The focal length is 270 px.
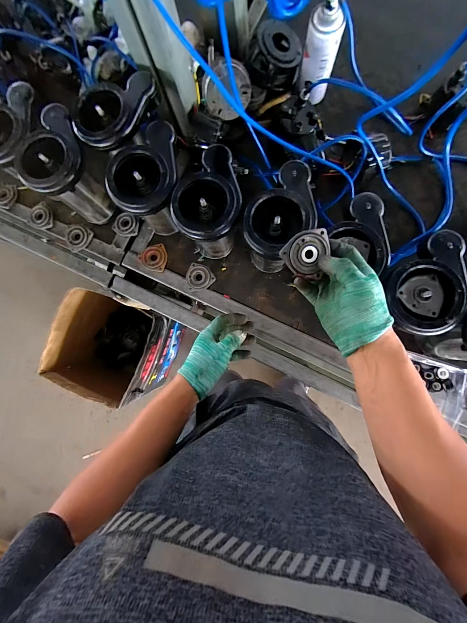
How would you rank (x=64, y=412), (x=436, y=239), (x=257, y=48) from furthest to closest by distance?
(x=64, y=412)
(x=257, y=48)
(x=436, y=239)

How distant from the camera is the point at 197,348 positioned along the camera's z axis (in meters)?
0.424

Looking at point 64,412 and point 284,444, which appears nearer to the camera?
point 284,444

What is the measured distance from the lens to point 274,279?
61.2 cm

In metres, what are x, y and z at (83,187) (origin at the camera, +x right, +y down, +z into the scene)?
(-0.315, -0.259, 0.555)

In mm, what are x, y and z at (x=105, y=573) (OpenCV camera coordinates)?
(-87, 177, 180)

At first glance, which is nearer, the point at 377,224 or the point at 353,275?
the point at 353,275

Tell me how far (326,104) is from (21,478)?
7.899 ft

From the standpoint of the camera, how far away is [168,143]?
1.569ft

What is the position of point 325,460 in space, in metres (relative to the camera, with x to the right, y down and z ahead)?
(0.106, 0.172, 0.306)

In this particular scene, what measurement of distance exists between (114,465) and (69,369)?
0.960 meters

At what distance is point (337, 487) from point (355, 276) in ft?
0.744

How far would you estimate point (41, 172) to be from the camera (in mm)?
496

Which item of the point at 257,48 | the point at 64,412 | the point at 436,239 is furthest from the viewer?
the point at 64,412

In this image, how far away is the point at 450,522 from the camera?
0.878ft

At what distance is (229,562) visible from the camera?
0.188 metres

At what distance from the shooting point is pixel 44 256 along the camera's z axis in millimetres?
681

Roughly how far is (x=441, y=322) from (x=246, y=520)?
0.386 m

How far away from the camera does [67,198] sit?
585 millimetres

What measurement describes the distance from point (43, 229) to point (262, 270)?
562mm

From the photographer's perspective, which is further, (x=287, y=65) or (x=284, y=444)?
(x=287, y=65)

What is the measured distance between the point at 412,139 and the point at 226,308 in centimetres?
56.9

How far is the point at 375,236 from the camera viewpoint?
0.422 meters
